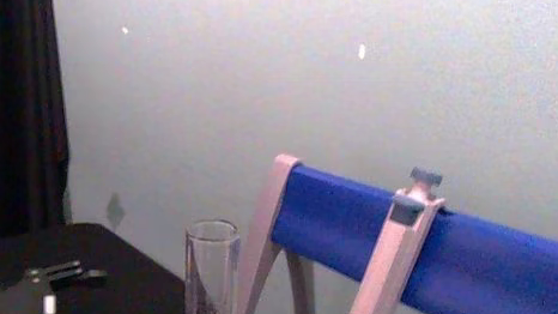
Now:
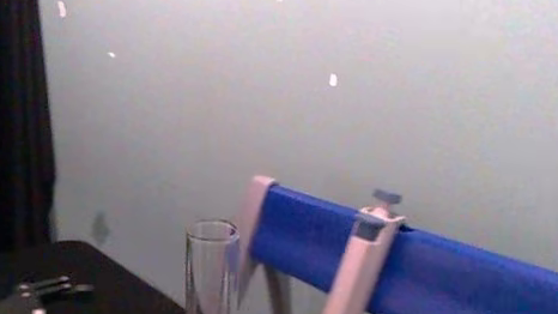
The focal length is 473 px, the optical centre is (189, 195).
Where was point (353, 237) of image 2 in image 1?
[388, 222]
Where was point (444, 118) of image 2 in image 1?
[487, 90]
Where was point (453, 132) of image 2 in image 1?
[497, 106]
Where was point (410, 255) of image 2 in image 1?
[450, 242]
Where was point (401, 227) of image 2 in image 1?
[440, 210]
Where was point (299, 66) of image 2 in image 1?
[325, 37]
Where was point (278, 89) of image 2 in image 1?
[301, 62]
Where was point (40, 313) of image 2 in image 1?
[50, 299]
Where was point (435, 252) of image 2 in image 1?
[480, 238]
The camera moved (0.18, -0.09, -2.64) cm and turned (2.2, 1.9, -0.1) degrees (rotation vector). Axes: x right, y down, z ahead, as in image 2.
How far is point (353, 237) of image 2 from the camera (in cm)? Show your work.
Same point in image 1: (388, 222)
Lens distortion: small
With the camera's turn undone = (388, 222) rotated by (-2.2, -1.9, 0.1) degrees = (370, 240)
Shift in x = 370 - 353 = 17 px
Pixels from centre = 370 - 189 = 181 px
Depth = (focal length · move right - pixels from centre · move ahead) / shift = (473 · 0.18 - 181 · (-2.64)) / 17 = (85.14 - (-477.84)) / 17 = 562.98 / 17 = 33.1 cm
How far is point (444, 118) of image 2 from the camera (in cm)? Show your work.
Same point in image 1: (487, 90)
Lens distortion: small
With the camera's turn undone = (487, 90) rotated by (-2.2, -1.9, 0.1) degrees = (464, 111)
Shift in x = 464 - 444 = 20 px
Pixels from centre = 464 - 189 = 275 px
Depth = (focal length · move right - pixels from centre · move ahead) / shift = (473 · 0.18 - 275 · (-2.64)) / 20 = (85.14 - (-726)) / 20 = 811.14 / 20 = 40.6 cm
